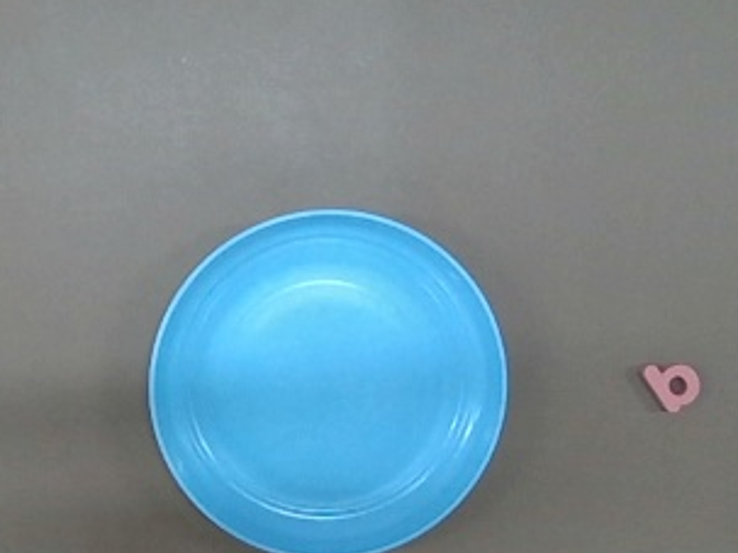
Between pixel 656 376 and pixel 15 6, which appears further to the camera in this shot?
pixel 656 376

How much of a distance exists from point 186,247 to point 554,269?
0.210 m

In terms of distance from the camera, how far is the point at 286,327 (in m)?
0.536

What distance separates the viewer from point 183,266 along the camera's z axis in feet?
1.745

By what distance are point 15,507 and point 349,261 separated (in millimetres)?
243

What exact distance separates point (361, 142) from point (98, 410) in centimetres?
21.4

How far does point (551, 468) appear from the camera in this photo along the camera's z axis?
0.570 m

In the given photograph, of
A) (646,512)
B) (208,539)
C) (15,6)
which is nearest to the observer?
(15,6)

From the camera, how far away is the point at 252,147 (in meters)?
0.534

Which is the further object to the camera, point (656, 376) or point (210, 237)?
point (656, 376)

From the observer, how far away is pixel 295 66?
53.5 cm

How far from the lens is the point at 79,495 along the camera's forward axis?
530mm

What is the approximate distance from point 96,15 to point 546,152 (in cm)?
26.3

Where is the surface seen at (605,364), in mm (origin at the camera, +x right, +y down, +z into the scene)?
(134, 52, 571)

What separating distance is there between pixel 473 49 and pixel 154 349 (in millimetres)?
242

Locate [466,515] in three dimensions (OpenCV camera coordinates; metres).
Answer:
(0.057, 0.142, 0.565)

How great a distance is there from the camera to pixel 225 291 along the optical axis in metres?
0.523

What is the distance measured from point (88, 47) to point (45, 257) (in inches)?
4.68

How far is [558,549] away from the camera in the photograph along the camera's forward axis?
0.574 meters

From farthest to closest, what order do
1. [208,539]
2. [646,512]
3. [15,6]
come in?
[646,512]
[208,539]
[15,6]

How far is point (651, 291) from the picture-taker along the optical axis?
22.52 inches

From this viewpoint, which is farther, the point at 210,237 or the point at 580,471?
the point at 580,471

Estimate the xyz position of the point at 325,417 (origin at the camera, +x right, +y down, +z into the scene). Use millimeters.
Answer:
(-26, 82, 543)
